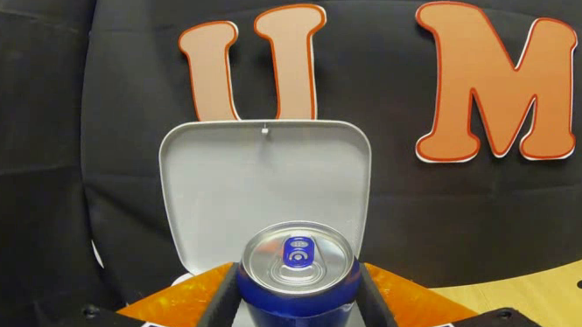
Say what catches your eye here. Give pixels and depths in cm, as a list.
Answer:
- blue pop can (300, 290): 11.4 cm

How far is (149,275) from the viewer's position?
2.336 ft

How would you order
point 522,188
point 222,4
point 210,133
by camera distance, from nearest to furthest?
point 210,133, point 522,188, point 222,4

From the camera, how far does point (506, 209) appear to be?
0.463 m

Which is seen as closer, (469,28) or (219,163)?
(219,163)

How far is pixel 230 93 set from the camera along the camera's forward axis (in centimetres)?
55.1

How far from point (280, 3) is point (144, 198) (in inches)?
24.36

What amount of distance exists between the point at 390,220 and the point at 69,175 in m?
0.798

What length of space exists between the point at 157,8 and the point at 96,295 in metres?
0.965

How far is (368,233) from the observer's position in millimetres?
553

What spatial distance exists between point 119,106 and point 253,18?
41.2cm

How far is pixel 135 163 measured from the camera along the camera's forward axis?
24.72 inches

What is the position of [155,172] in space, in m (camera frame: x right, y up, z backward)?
(-0.332, -0.033, -0.633)

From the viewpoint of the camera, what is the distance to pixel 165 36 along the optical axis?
564mm

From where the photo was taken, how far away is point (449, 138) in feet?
1.485

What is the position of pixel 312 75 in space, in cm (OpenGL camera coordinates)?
(3.8, 17.9, -48.0)

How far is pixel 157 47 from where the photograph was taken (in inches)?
22.60

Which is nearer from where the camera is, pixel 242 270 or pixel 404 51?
pixel 242 270
